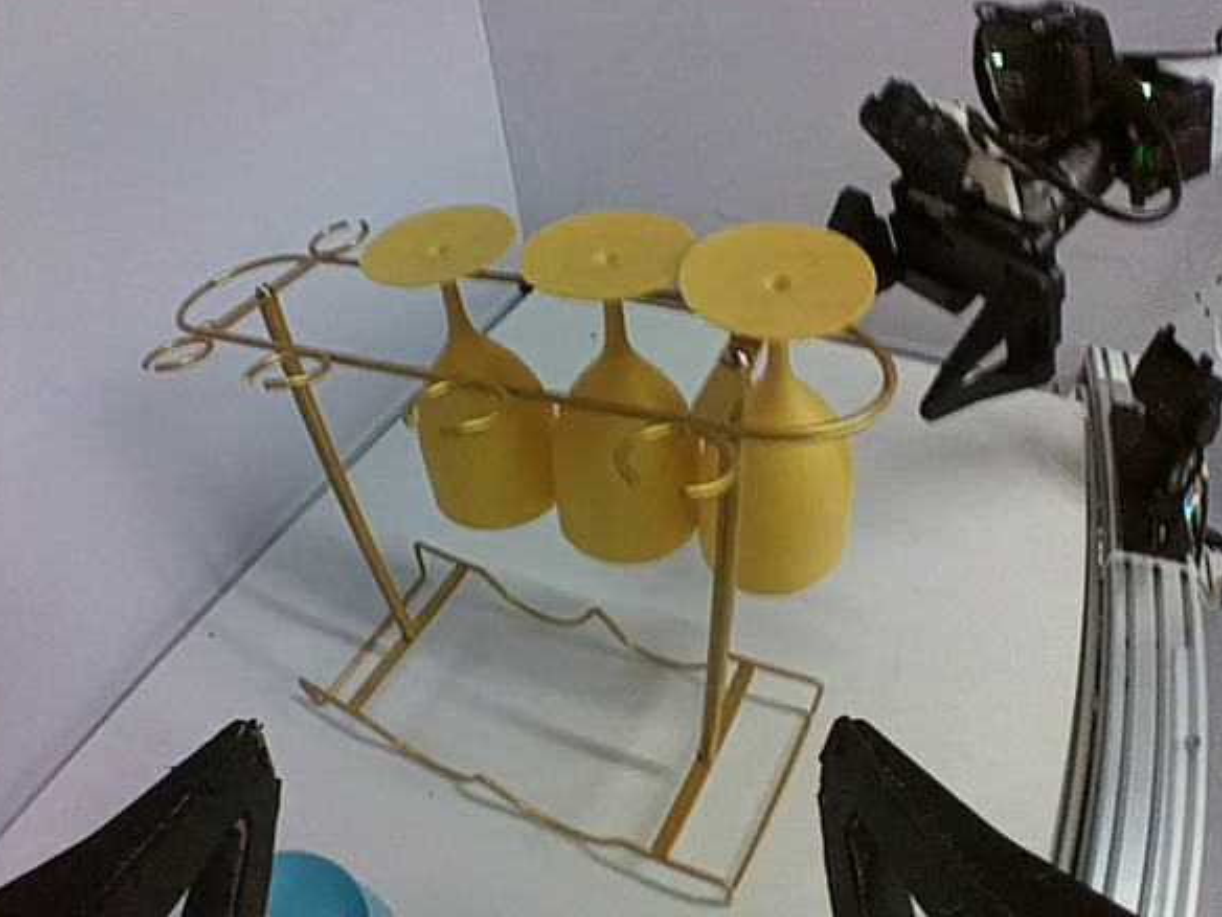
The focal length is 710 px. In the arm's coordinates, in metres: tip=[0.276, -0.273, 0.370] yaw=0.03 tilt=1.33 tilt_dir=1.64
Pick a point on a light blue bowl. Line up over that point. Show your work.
Light blue bowl: at (310, 886)
Going straight down, the gripper lands: below the image
Gap right in the image ≈ -0.146 m
Gap up in the image ≈ 0.025 m
Image right, in the arm's axes = (cos(yaw), sin(yaw)) = (cos(0.03), sin(0.03)) = (1.000, 0.030)
Image up, in the arm's axes = (-sin(yaw), cos(yaw)) = (-0.030, 1.000)
Move = gap right · image right + gap up · image up = -0.146 · (1.000, 0.030) + 0.025 · (-0.030, 1.000) = (-0.147, 0.021) m
Goal = tip + move = (0.276, -0.273) + (-0.147, 0.021) = (0.129, -0.252) m
Length of the move = √((-0.147)² + 0.021²) = 0.148 m
Already lined up (within 0.02 m)? 0.148 ≥ 0.02, so no
